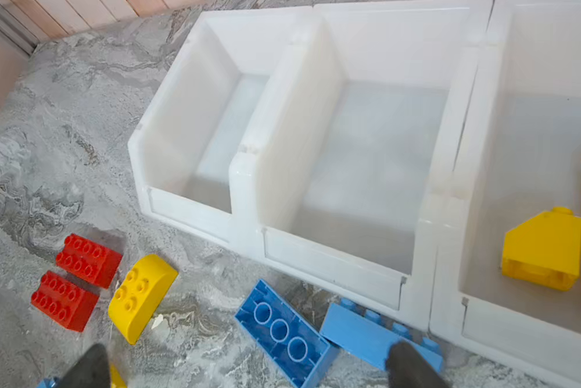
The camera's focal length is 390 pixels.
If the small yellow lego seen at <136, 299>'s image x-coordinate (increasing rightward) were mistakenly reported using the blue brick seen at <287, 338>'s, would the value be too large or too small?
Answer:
Too large
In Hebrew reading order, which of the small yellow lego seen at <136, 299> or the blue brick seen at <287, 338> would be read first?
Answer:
The blue brick
